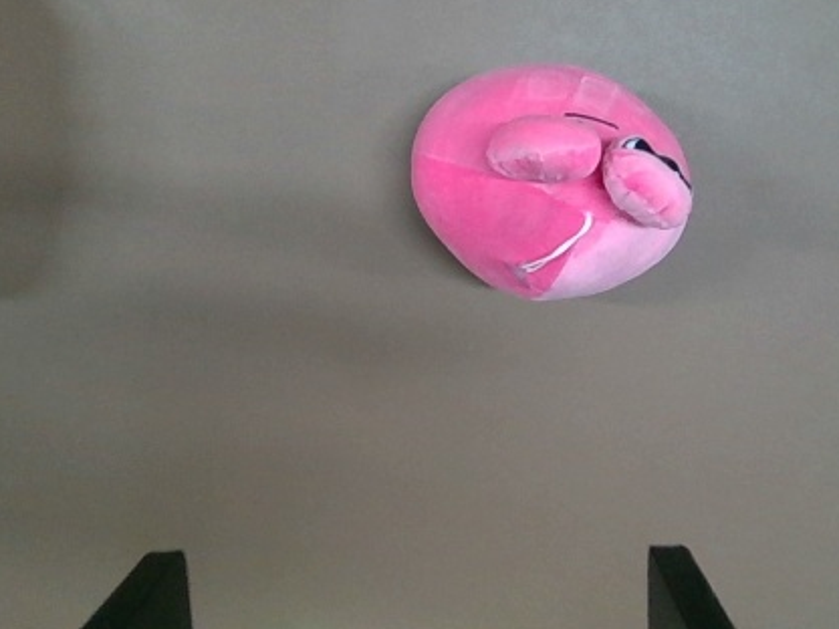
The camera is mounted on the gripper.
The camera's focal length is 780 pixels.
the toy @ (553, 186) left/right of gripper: right
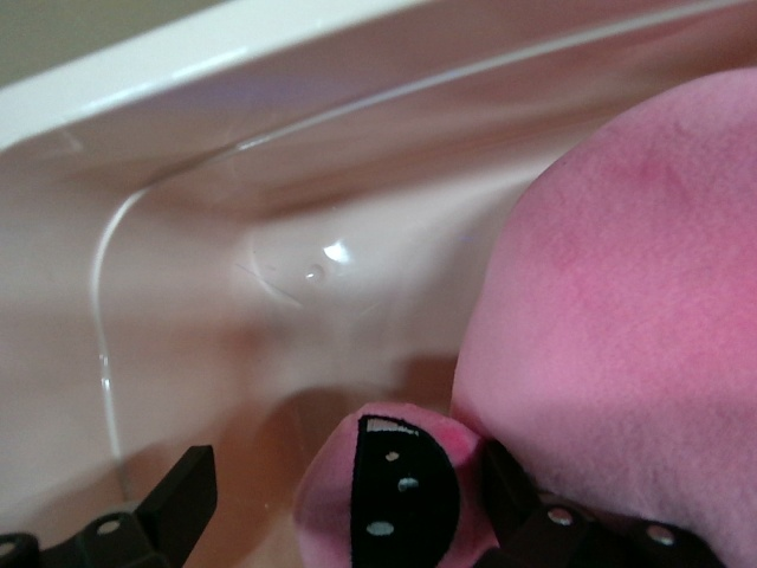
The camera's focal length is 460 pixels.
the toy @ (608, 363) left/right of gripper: right
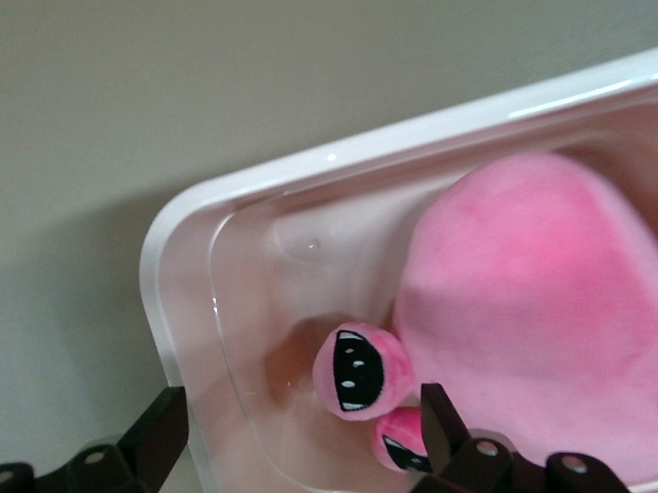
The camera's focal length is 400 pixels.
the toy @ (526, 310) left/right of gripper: right
